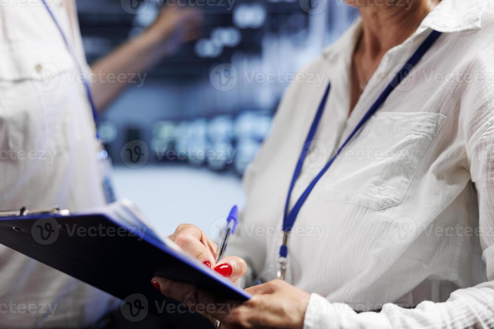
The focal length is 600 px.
Looking at the shirt chest pocket at 382,159, how wide is it?
(1) 3.6 centimeters (2) 15.8 centimeters (3) 5.9 centimeters (4) 9.6 centimeters
=> 4
How far is the shirt chest pocket at 382,159 from me, looking through this camera?
(1) 81.0 centimeters (2) 52.0 centimeters
=> 1
I want to know how far the ballpoint pen at 228,231 is from the camera.
(1) 40.5 centimeters (2) 81.8 centimeters
=> 2
